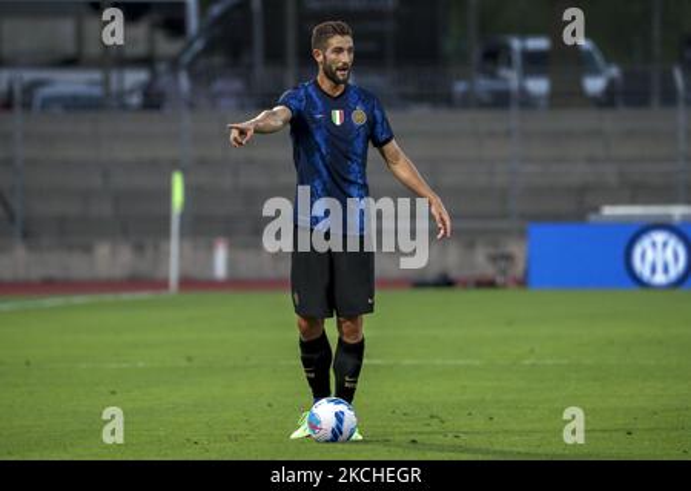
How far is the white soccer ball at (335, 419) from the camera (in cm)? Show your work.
Opposite edges: (306, 420), (357, 420)
Real size ≈ 29.5 cm
Apparent size = 357 - 306 = 51 px
Focal length ≈ 1980 px
Distance = focal length × real size / apparent size = 1980 × 29.5 / 51 = 1145.3 cm
